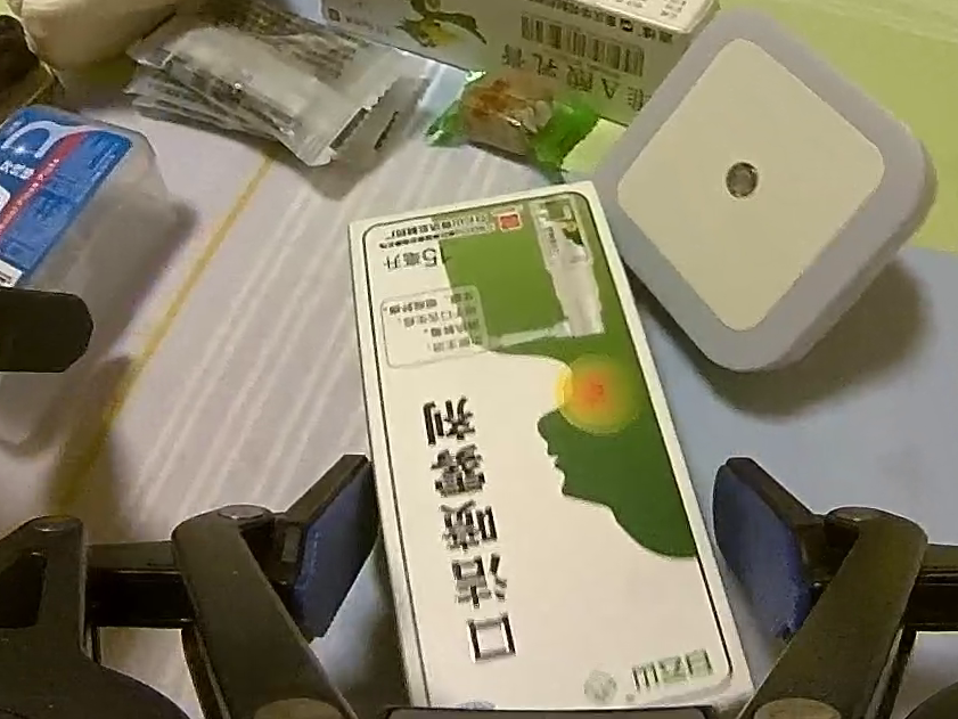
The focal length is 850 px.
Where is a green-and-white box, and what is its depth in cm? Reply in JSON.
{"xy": [545, 533], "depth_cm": 13.0}
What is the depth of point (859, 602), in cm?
7.6
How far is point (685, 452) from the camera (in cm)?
18.3
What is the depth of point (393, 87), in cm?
22.7
